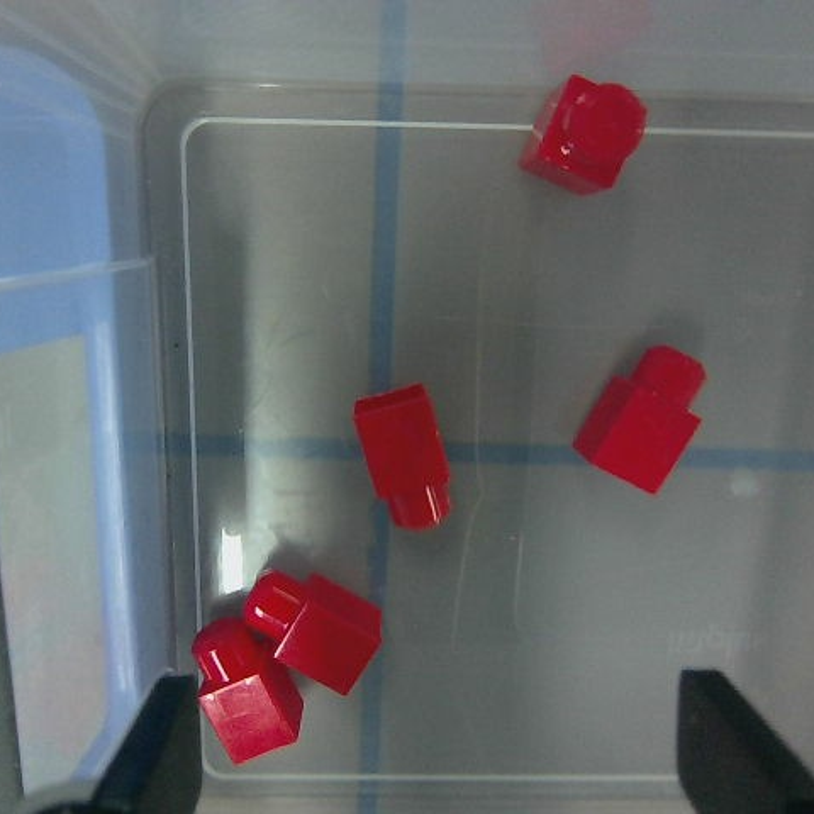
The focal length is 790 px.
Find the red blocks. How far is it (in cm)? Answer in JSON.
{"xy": [402, 448], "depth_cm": 31.4}
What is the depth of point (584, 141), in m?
0.276
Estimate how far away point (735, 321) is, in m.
0.337
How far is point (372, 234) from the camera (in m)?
0.328
